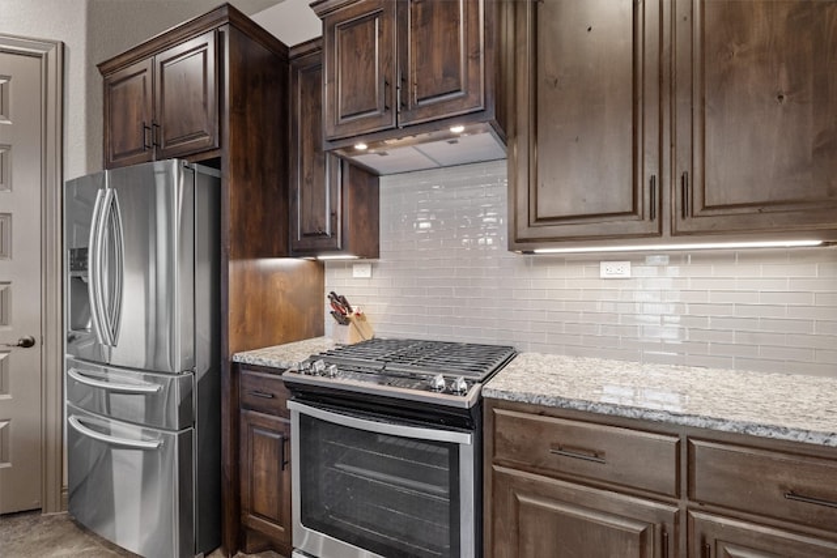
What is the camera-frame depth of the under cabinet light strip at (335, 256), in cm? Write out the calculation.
Edges: (316, 257), (359, 256)
True size across the line of sight ≈ 22.9 cm
Apparent size = √((359 - 316)² + (257 - 256)²) = 43 px
Focal length ≈ 440 px
Distance from the camera = focal length · true size / apparent size = 440 · 22.9 / 43 = 234.3 cm
